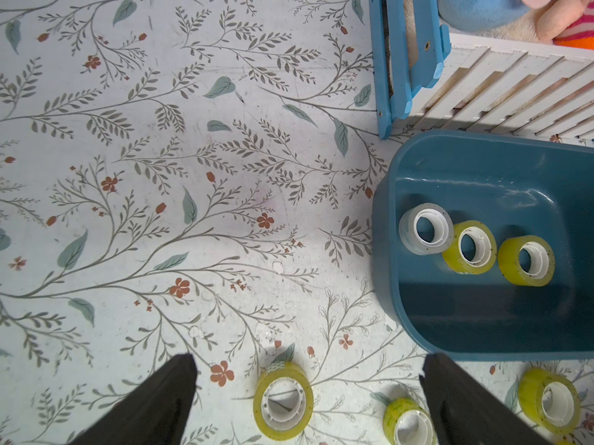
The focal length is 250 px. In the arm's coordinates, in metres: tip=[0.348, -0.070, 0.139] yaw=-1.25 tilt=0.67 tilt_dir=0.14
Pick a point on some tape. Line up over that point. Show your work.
Tape: pixel (284, 396)
Spot straight below the gripper: (294, 313)
Error right in the image ≈ -0.008 m
Error up in the image ≈ -0.064 m
Image right, in the arm's axes = (cos(yaw), sin(yaw)) = (cos(-1.25), sin(-1.25)) = (0.315, -0.949)
Image up, in the arm's axes = (-sin(yaw), cos(yaw)) = (0.949, 0.315)
Move = error right · image right + error up · image up = -0.008 · (0.315, -0.949) + (-0.064) · (0.949, 0.315) = (-0.063, -0.013) m
Target = tip + move = (0.348, -0.070) + (-0.063, -0.013) = (0.285, -0.083) m
Distance to move = √((-0.063)² + (-0.013)²) = 0.064 m
Lined up to begin with (within 0.02 m)? 0.064 ≥ 0.02, so no
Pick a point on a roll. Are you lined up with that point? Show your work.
Roll: pixel (541, 272)
Spot straight below the gripper: (294, 313)
Error right in the image ≈ 0.247 m
Error up in the image ≈ 0.035 m
Image right, in the arm's axes = (cos(yaw), sin(yaw)) = (cos(-1.25), sin(-1.25)) = (0.315, -0.949)
Image up, in the arm's axes = (-sin(yaw), cos(yaw)) = (0.949, 0.315)
Move = error right · image right + error up · image up = 0.247 · (0.315, -0.949) + 0.035 · (0.949, 0.315) = (0.111, -0.223) m
Target = tip + move = (0.348, -0.070) + (0.111, -0.223) = (0.459, -0.293) m
Distance to move = √(0.111² + (-0.223)²) = 0.249 m
Lined up (within 0.02 m)? 0.249 ≥ 0.02, so no
